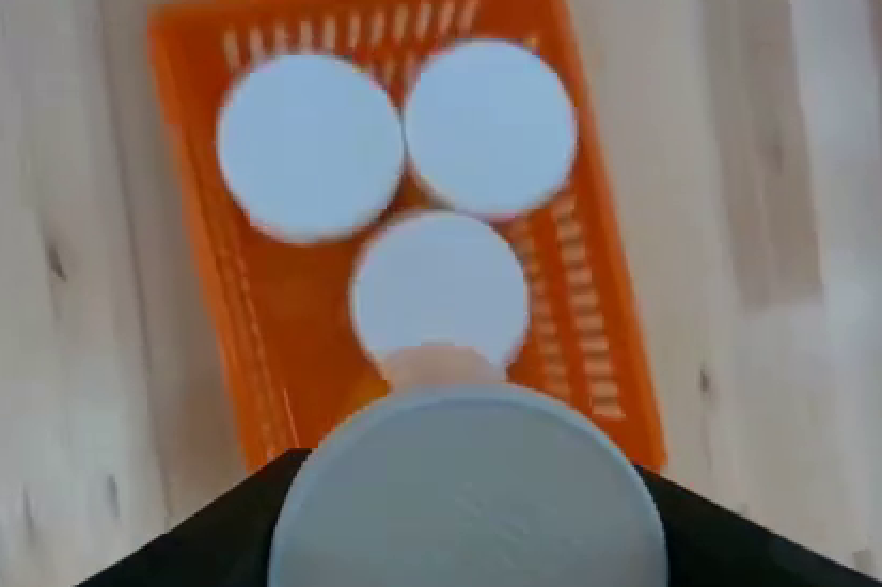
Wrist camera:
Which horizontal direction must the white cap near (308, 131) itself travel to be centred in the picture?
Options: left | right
right
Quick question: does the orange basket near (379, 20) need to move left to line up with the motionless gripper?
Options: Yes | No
No
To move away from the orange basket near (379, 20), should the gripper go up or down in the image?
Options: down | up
down
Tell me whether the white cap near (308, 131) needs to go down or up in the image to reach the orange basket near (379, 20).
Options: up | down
up
